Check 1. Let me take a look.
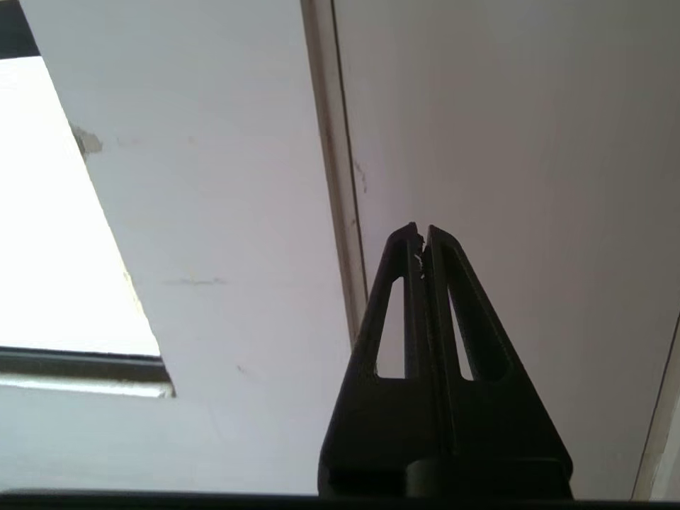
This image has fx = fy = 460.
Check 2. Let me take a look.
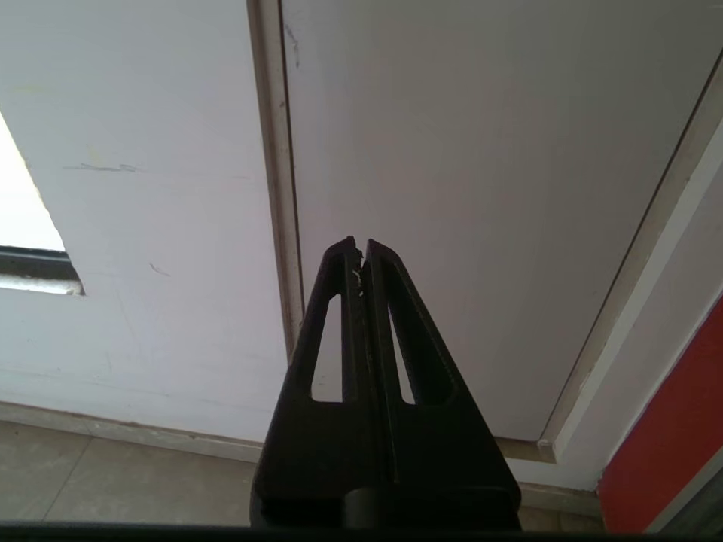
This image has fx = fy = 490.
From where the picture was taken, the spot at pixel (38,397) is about 117.5 centimeters away.
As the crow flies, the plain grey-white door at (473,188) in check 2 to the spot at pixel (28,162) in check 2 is 68.1 centimeters.
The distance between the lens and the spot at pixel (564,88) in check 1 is 58.5 centimeters.
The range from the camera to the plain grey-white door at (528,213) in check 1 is 66.8 centimeters.
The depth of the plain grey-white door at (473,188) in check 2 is 72.3 centimeters.
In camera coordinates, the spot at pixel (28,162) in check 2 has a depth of 72.7 centimeters.
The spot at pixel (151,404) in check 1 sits 102.7 centimeters from the camera.
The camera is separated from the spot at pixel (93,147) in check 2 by 70.4 centimeters.
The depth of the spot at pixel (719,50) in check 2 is 58.7 centimeters.
